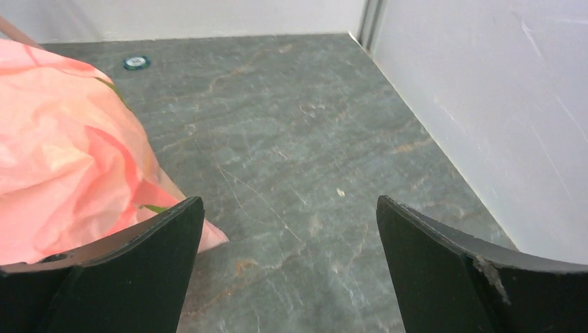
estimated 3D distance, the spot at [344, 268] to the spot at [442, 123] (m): 0.273
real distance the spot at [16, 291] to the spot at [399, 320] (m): 0.247
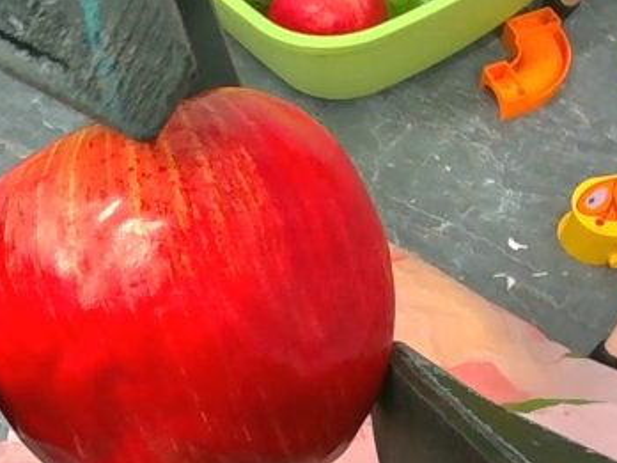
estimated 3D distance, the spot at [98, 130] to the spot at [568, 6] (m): 0.484
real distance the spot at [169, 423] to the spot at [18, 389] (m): 0.025
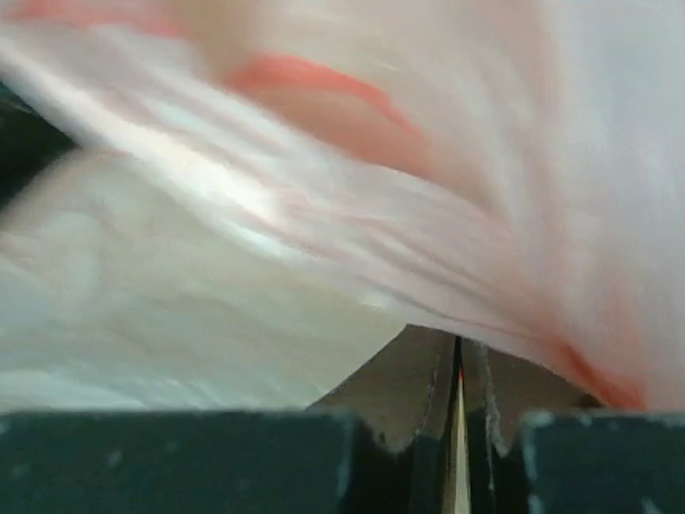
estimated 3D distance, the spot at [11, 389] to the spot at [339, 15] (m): 0.120
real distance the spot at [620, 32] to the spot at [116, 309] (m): 0.134
